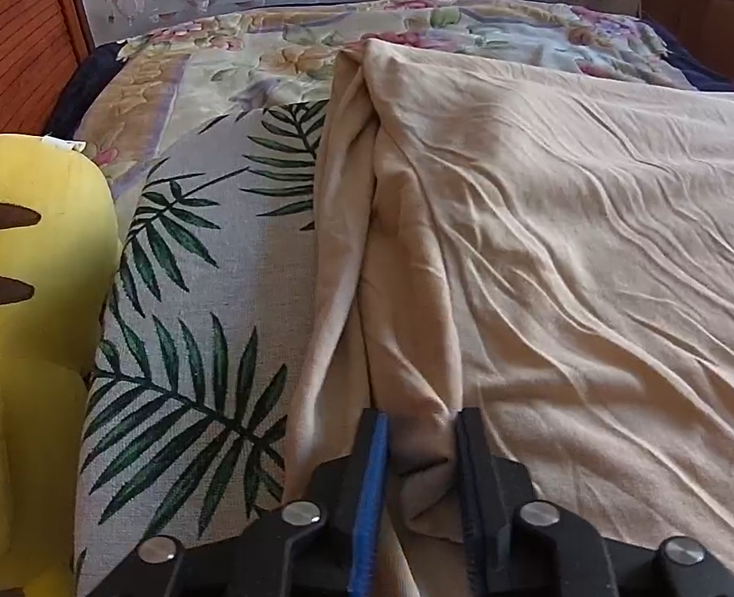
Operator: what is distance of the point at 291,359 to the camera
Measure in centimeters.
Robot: 15.0 centimeters
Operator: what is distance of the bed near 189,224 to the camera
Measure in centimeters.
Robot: 19.0 centimeters
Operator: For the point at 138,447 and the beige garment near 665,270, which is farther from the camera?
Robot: The beige garment near 665,270
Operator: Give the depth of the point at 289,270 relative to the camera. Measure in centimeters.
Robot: 17.2 centimeters
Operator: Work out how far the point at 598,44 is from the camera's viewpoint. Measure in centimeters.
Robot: 92.2 centimeters
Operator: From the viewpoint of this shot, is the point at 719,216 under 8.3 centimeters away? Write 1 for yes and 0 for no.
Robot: 0
